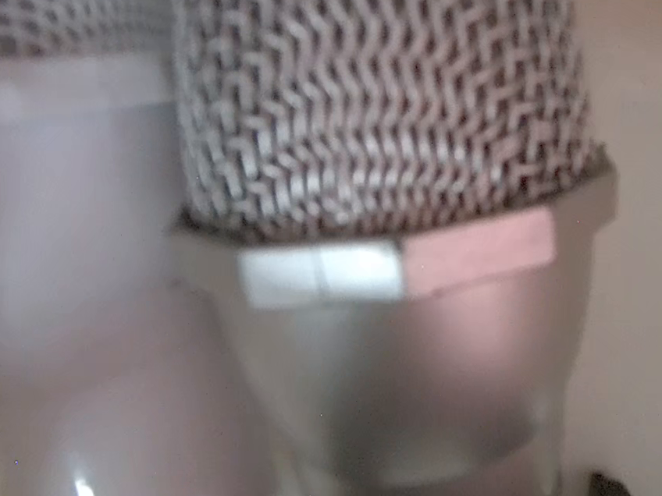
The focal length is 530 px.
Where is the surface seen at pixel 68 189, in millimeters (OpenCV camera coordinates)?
(-28, -6, 69)

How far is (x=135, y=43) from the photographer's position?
0.225ft

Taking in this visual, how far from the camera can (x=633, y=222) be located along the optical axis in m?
0.081

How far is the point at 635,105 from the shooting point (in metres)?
0.075

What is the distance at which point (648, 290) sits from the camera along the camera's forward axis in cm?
8.3

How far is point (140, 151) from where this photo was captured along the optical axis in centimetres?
7.1

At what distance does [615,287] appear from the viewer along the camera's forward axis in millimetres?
85

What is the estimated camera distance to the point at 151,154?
0.236ft

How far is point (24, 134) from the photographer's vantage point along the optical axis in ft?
0.218

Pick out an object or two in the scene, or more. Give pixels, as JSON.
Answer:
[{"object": "silver microphone", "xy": [386, 76]}]
